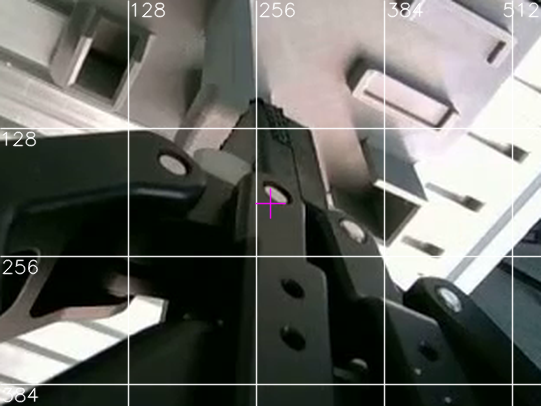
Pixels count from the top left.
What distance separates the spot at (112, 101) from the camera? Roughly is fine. 33 cm
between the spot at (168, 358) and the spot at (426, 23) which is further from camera The spot at (426, 23)
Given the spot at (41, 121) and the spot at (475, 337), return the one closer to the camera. The spot at (475, 337)
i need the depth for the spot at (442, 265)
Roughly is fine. 45 cm
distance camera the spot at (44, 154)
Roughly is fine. 10 cm
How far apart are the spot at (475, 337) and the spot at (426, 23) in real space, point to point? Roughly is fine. 26 cm
